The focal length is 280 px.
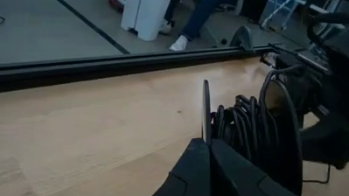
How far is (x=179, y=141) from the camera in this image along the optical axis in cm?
29.6

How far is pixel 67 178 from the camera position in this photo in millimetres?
215

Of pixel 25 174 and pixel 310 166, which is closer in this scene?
pixel 25 174

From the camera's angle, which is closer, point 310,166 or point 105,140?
point 105,140

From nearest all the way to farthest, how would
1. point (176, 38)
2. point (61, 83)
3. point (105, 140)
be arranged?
point (105, 140) < point (61, 83) < point (176, 38)

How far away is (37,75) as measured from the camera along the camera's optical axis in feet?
0.95

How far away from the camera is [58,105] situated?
0.929 feet

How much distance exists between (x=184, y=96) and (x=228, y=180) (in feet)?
1.01

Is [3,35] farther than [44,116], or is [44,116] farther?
[3,35]

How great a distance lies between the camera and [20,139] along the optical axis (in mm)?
232

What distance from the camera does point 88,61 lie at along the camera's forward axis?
339mm

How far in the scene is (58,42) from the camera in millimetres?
2112

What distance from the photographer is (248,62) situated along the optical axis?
1.907 feet

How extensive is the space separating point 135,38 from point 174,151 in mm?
2546

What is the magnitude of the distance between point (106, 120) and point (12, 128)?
0.271 ft

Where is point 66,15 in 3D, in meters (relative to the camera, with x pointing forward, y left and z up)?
(2.582, 0.975, 0.735)

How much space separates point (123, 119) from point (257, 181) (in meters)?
0.24

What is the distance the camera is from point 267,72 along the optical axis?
1.878 feet

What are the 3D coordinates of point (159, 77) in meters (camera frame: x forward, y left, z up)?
(0.404, 0.021, 0.029)

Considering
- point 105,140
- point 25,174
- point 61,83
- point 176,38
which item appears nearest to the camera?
point 25,174

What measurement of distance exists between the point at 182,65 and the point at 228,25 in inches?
136.97

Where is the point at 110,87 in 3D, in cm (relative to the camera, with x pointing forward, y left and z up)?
(33.9, 7.7, 1.2)

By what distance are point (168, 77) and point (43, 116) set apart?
19.1 cm
